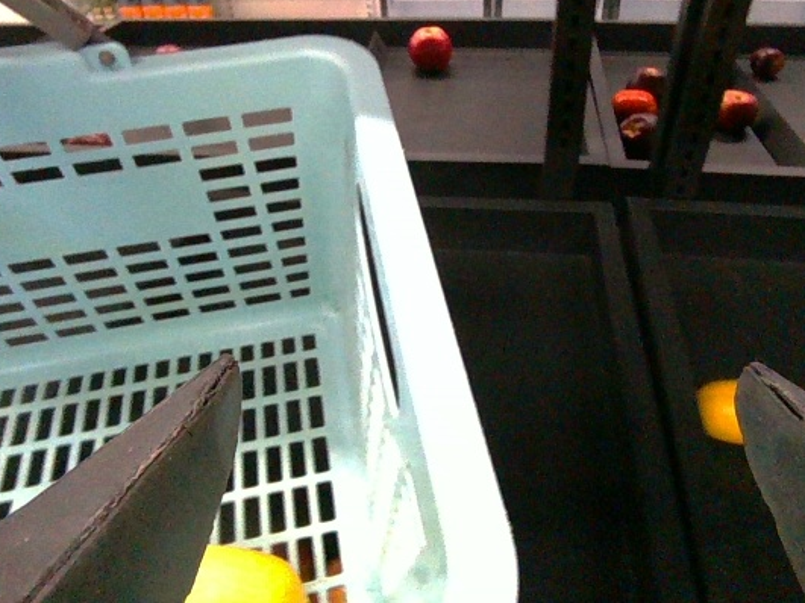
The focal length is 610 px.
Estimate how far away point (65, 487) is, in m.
0.069
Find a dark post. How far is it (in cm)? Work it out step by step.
Position in the image: (575, 28)
Opposite edges: (553, 35), (592, 38)
Size in the image = sqrt((592 - 553)^2 + (38 - 35)^2) = 39 px
Actual size ≈ 4.8 cm
Depth = focal length * actual size / size in the image = 610 * 4.8 / 39 = 75.1 cm
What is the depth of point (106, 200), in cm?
32.1
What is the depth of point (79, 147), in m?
0.306
